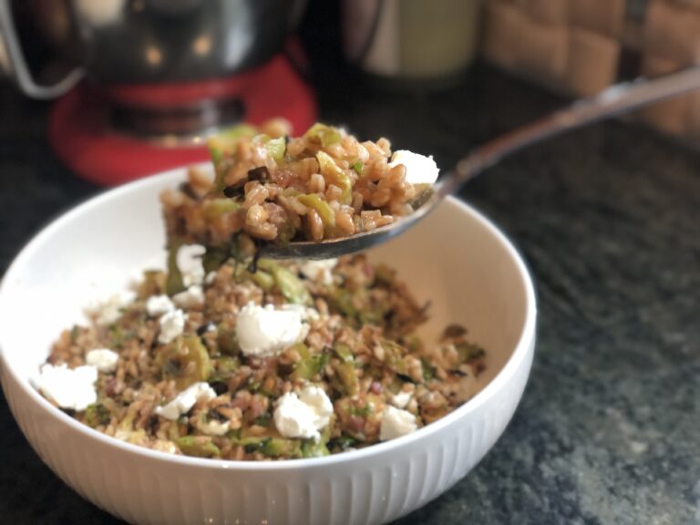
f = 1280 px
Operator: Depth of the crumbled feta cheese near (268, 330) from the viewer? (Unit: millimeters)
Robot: 508
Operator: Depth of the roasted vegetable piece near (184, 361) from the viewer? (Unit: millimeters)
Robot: 515
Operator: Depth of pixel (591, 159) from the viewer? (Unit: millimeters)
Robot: 748
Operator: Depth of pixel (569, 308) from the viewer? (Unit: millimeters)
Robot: 614
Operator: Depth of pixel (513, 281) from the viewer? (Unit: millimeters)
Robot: 528
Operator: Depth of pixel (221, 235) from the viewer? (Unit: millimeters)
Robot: 531
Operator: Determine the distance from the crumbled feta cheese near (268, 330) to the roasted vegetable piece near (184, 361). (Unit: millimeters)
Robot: 37
